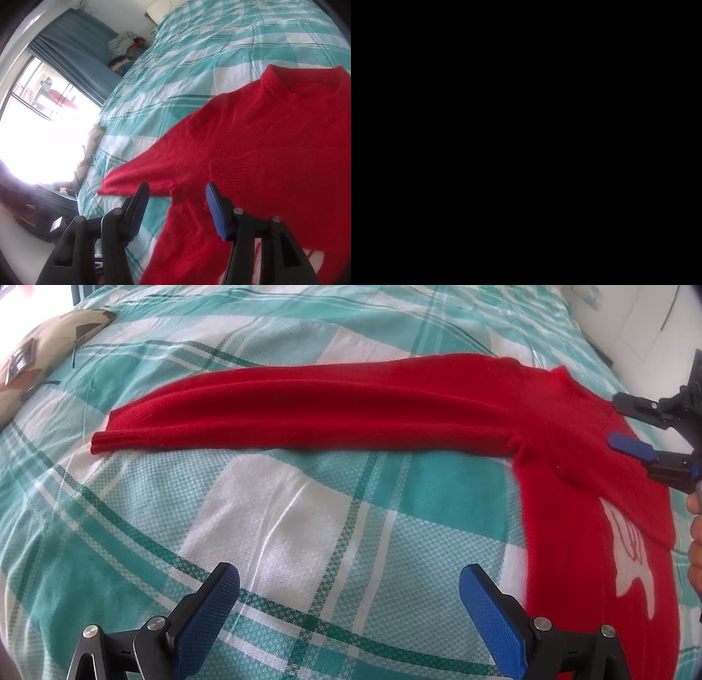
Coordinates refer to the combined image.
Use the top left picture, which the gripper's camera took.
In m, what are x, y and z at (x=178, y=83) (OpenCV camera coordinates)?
(0.004, -0.171, 0.312)

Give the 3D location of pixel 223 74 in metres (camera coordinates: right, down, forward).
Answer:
(0.088, -0.145, 0.217)

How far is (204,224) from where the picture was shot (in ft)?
0.45

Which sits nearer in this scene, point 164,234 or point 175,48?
point 164,234

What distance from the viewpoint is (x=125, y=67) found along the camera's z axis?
1.66 m

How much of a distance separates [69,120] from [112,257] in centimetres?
274.3

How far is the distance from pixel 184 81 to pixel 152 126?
0.13 meters

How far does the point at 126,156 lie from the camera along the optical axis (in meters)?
0.34

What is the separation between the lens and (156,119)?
291 millimetres

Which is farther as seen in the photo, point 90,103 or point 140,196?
point 90,103

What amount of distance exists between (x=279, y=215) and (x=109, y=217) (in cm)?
14.0

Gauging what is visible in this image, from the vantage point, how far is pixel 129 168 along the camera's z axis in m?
0.30

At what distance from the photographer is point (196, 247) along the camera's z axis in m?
0.13

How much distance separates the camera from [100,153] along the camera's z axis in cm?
52.0

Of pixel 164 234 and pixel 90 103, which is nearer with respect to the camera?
pixel 164 234

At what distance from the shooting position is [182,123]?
0.23 meters

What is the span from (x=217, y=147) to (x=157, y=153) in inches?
4.96
